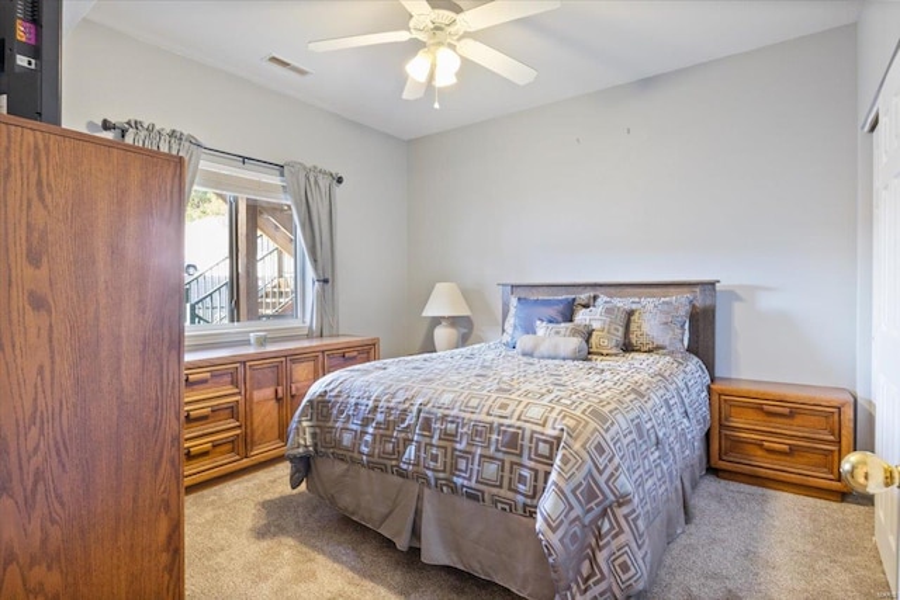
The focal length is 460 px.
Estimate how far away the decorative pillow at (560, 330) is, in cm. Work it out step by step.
Opposite edges: (535, 326), (590, 332)
Physical size: about 35.7 cm
Size in pixels = sqrt((590 - 535)^2 + (332 - 326)^2) = 55 px
Distance = focal length * physical size / size in pixels = 460 * 35.7 / 55 = 298.6 cm
